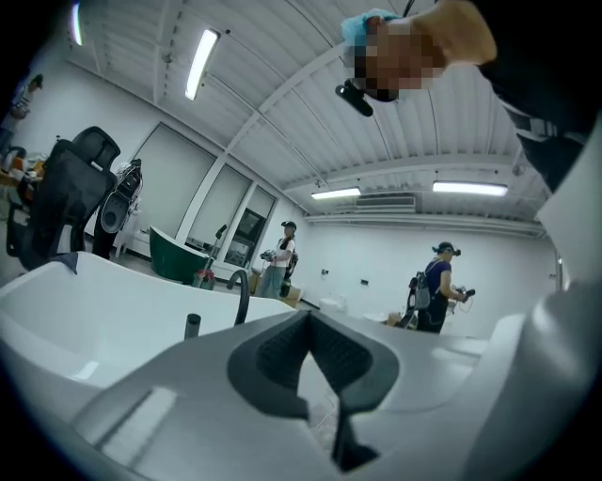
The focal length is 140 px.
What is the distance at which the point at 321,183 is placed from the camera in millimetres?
2765

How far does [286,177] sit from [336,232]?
1959mm

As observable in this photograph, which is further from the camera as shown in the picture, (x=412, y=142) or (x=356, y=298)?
(x=356, y=298)

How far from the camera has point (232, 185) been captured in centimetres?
292.9

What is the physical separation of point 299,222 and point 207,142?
310.8 centimetres

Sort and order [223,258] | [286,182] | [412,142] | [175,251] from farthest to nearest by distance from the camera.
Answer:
1. [286,182]
2. [223,258]
3. [175,251]
4. [412,142]

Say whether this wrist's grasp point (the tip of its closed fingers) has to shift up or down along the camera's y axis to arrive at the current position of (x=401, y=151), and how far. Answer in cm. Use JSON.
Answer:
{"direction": "up", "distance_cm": 131.5}

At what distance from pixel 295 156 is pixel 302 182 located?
0.683 metres

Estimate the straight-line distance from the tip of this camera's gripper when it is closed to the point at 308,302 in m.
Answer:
3.803

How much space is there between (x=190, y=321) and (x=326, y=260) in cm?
363.2

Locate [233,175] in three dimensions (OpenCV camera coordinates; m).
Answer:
(-1.640, -1.500, 2.902)

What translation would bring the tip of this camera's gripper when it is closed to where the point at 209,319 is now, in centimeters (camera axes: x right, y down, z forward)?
(-43.6, 30.5, 40.4)

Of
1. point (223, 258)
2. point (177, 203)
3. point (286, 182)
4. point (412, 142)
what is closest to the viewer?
point (412, 142)

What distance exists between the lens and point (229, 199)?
2916 mm

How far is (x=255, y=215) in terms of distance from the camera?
3.426m

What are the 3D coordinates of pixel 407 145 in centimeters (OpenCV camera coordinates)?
(139.3, -129.1, 145.5)

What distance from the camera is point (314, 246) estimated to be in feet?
13.522

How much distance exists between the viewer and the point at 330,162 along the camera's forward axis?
235.7 centimetres

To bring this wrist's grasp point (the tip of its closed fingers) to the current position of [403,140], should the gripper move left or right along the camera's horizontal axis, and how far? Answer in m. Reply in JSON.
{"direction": "right", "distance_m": 1.284}

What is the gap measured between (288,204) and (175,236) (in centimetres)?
282.0

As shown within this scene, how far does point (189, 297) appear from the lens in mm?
601

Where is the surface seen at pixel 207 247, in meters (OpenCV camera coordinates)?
(-2.097, 0.162, 2.700)

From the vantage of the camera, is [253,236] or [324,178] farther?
[253,236]

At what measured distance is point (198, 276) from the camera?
1.552 metres

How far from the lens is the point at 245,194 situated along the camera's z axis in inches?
123.44

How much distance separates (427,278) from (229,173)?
3.878m

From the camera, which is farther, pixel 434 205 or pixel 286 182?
pixel 286 182
